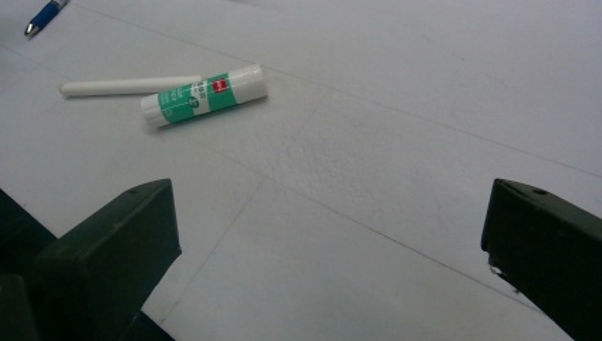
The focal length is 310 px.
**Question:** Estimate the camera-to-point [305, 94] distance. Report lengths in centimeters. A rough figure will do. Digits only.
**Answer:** 25

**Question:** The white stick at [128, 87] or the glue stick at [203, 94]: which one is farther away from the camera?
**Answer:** white stick

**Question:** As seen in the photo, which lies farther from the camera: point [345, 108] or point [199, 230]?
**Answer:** point [345, 108]

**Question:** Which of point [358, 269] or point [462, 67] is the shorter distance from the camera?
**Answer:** point [358, 269]

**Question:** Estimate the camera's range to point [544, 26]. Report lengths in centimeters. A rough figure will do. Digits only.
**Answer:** 25

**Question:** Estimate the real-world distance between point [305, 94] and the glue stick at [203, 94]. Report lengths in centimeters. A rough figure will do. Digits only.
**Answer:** 8

